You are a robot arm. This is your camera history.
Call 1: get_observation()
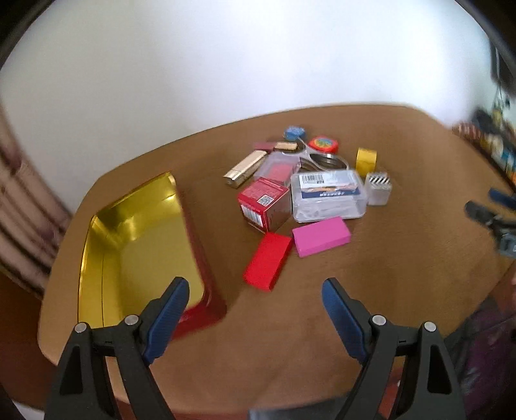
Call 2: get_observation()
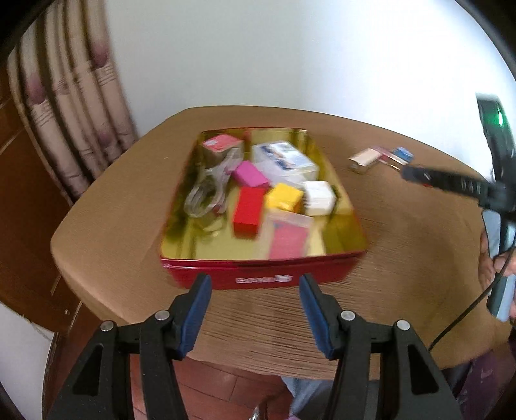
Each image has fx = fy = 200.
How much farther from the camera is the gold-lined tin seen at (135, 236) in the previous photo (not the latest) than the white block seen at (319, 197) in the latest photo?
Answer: 8.0 centimetres
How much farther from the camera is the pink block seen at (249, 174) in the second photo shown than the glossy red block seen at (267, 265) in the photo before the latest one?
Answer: 5.7 centimetres
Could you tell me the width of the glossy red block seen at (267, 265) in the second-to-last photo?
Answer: approximately 3.1 centimetres
